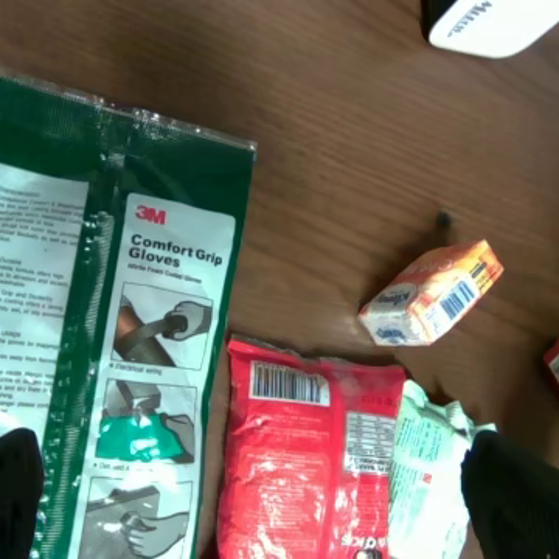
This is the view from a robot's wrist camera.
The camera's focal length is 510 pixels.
1. Suppose the wrist-camera picture is spun 180 degrees. Of the white barcode scanner at pixel (482,28) or the small orange packet at pixel (440,286), which ends up closer to the image's bottom?
The white barcode scanner.
2. With the camera turning leftward, would whatever is at the centre of the current view leave the shot earlier or later than the small orange packet at pixel (440,286)?
Later.
